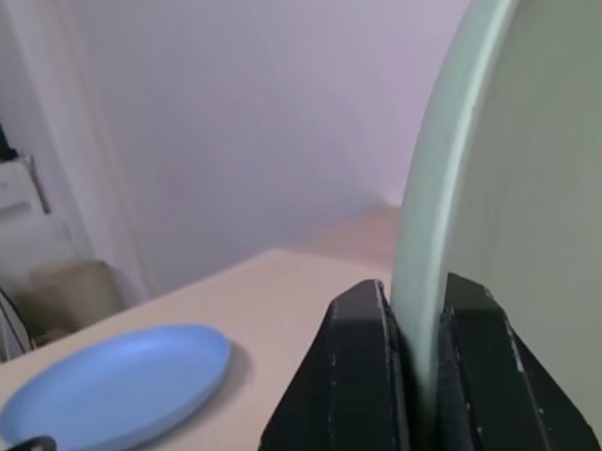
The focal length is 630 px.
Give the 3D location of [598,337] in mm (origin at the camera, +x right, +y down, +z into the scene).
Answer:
(70, 27, 143)

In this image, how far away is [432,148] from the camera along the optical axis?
7.8cm

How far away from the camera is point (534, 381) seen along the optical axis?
65 millimetres

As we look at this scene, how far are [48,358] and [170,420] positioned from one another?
272 mm

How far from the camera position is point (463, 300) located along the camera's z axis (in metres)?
0.07

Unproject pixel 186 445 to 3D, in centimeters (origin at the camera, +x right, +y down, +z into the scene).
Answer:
(-8.2, 15.9, 44.9)

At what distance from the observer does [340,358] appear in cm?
6.8

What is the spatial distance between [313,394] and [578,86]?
10.0 centimetres

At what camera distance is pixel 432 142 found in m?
0.08

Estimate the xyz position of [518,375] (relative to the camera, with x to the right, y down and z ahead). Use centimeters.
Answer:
(2.3, 1.6, 6.5)

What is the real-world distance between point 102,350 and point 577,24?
0.57 meters

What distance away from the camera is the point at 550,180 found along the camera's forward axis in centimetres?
12.9

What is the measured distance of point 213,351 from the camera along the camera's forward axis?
1.855 ft

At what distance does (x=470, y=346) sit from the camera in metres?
0.07

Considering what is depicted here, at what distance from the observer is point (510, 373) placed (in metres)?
0.07

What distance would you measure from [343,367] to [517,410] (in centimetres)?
1.9

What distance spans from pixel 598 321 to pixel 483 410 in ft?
0.31

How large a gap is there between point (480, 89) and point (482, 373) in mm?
33
